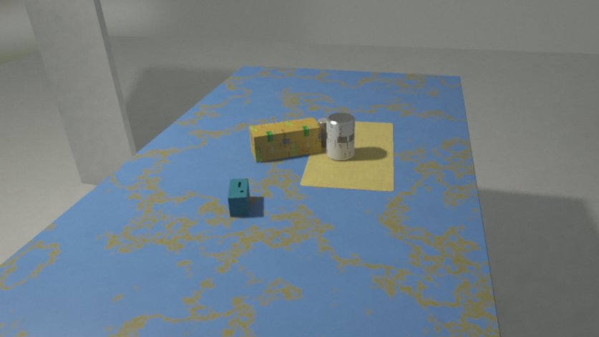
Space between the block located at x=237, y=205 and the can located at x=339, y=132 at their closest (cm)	26
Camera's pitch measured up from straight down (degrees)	60
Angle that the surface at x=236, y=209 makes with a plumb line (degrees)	0
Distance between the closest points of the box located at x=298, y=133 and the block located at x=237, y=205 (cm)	16
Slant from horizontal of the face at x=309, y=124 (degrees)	0
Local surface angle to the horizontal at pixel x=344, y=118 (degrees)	0
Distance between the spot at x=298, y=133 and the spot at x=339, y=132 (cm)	11
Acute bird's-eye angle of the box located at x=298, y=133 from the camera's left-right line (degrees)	16
